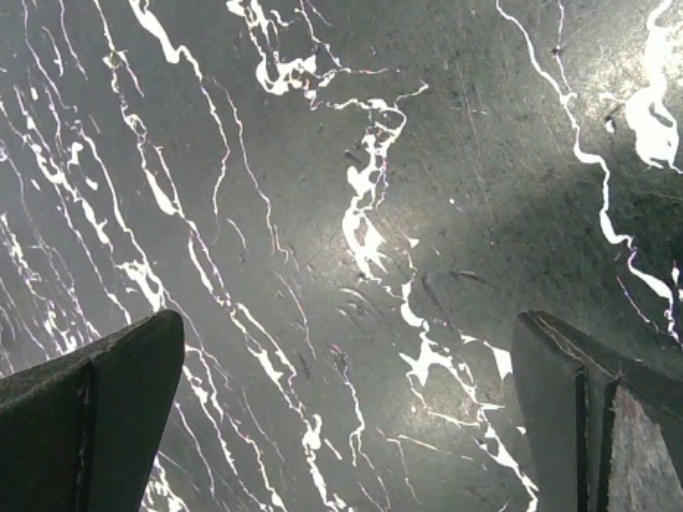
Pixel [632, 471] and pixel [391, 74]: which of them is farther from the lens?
pixel [391, 74]

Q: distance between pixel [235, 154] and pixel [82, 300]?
188 millimetres

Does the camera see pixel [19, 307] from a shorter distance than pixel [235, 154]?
nope

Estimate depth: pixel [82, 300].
377 millimetres

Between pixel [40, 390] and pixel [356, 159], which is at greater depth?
pixel [356, 159]

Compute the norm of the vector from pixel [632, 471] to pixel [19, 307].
463 millimetres

